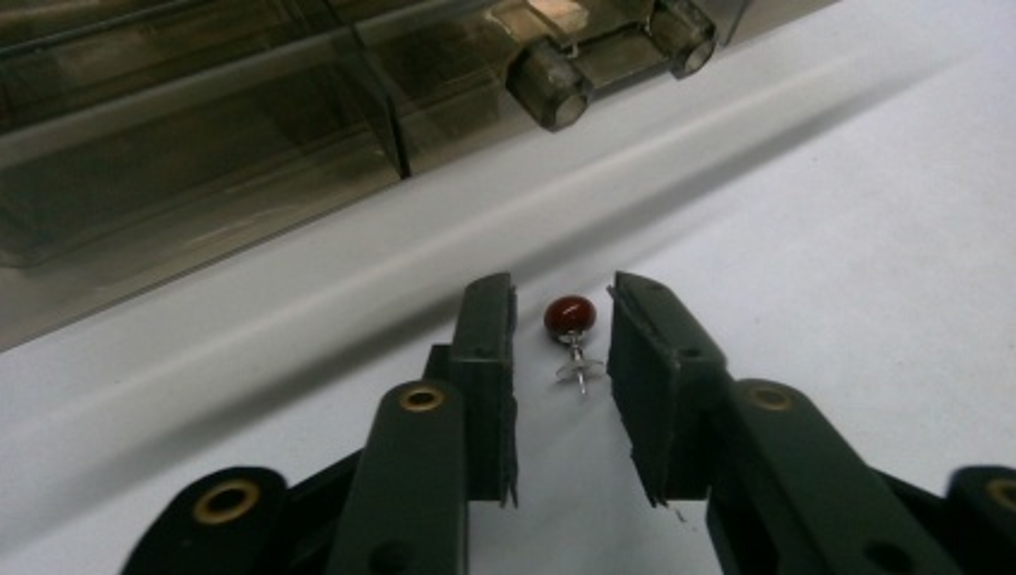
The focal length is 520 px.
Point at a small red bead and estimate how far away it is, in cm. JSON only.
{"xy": [569, 317], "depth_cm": 11.1}
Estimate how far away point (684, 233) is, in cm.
13.3
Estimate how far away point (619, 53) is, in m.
0.082
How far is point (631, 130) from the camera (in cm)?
14.9
